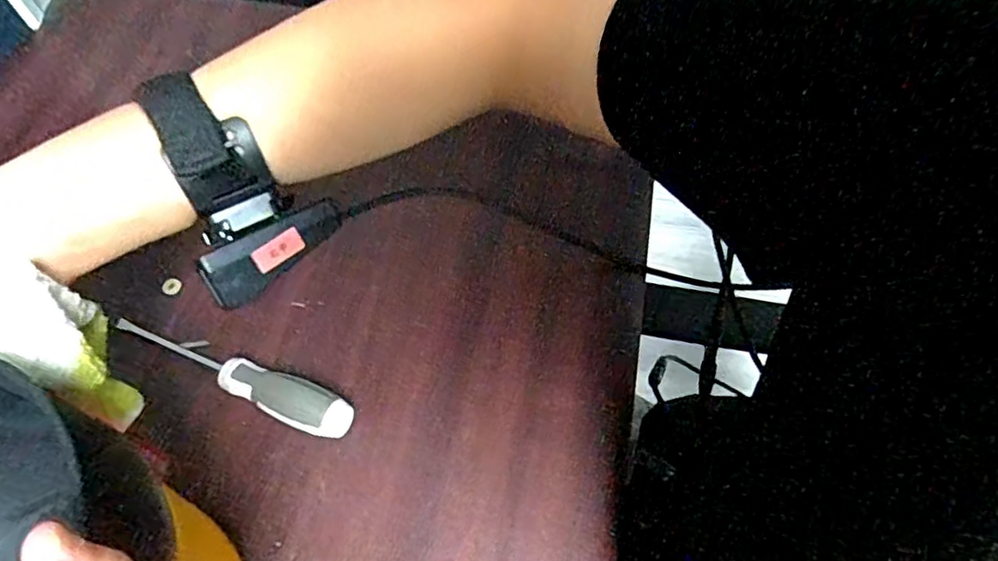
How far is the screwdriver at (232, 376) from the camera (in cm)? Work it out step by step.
Edge pixels: (113, 325), (352, 426)
True span parallel to the image plane ≈ 16.7 cm
Span in pixels = √((352 − 113)² + (426 − 325)²) = 259 px
Focal length ≈ 620 px
Depth = focal length × true span ÷ span in pixels = 620 × 16.7 ÷ 259 = 40.0 cm
